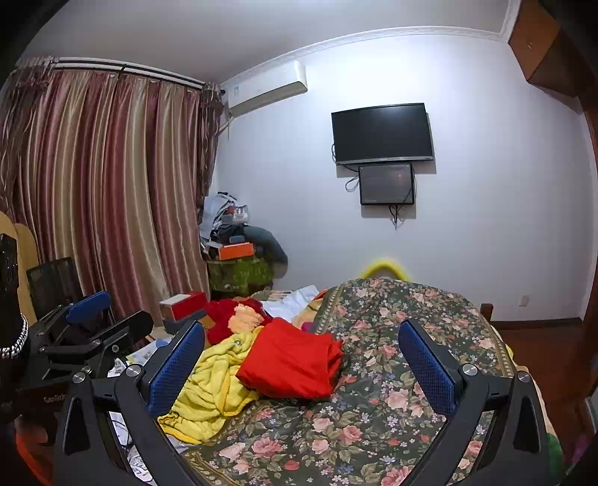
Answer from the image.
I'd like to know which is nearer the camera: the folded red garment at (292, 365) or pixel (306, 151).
The folded red garment at (292, 365).
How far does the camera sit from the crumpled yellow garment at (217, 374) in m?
Around 0.565 metres.
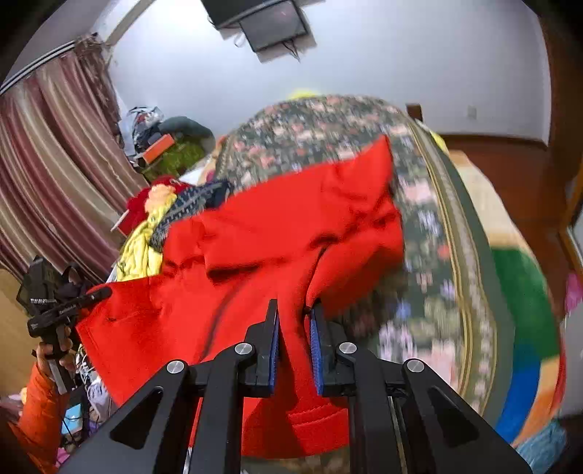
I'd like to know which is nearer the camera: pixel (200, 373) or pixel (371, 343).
Pixel (200, 373).
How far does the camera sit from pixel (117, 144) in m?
Around 1.437 metres.
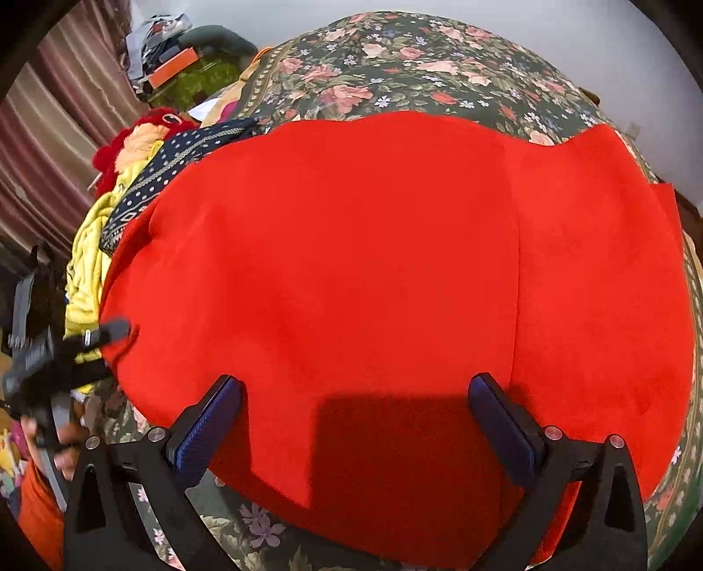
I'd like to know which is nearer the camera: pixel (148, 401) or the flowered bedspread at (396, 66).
Pixel (148, 401).
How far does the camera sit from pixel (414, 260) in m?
Around 0.127 metres.
